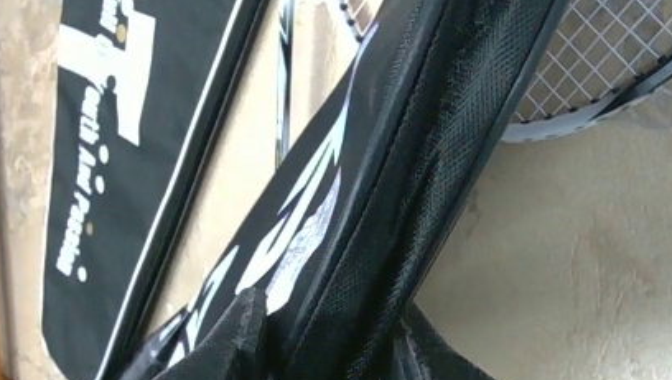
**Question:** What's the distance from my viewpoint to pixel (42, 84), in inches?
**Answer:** 22.3 in.

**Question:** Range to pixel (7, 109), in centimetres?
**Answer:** 61.4 cm.

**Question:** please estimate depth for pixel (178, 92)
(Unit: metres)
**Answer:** 0.433 m.

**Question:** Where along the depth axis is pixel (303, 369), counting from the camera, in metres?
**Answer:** 0.125 m.

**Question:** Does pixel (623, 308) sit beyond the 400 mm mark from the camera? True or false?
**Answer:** False.

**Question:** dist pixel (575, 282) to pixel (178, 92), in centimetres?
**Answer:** 25.7 cm.

